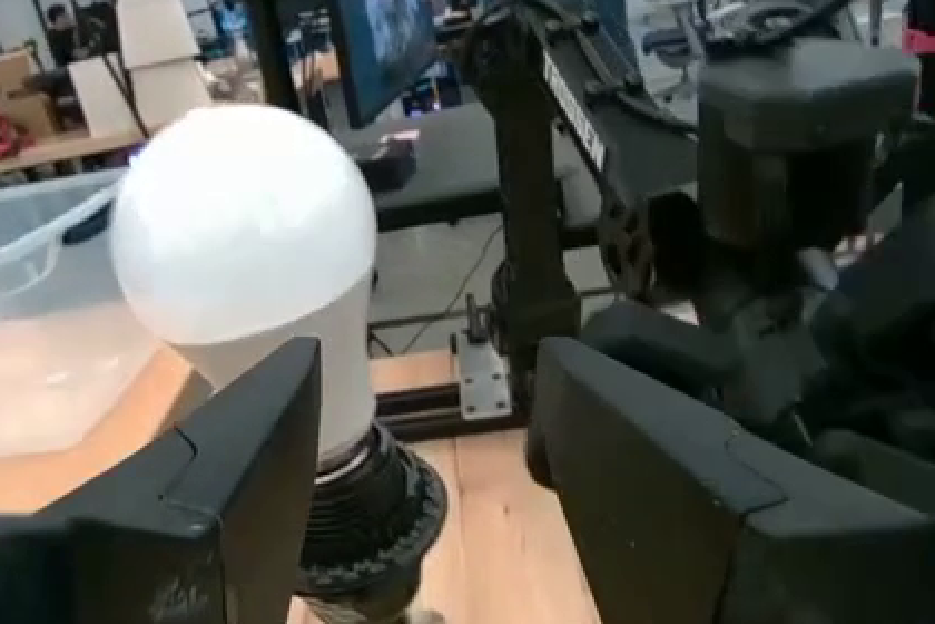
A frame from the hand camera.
Suppose someone pokes the frosted white globe seen at 248,248 so it slides right in the picture; does it go away from the centre or toward the centre of the frame?
Toward the centre
If the items were listed from top to bottom as they appear in the image, would the dark socket seen at 366,502 come before the frosted white globe seen at 248,248?
No
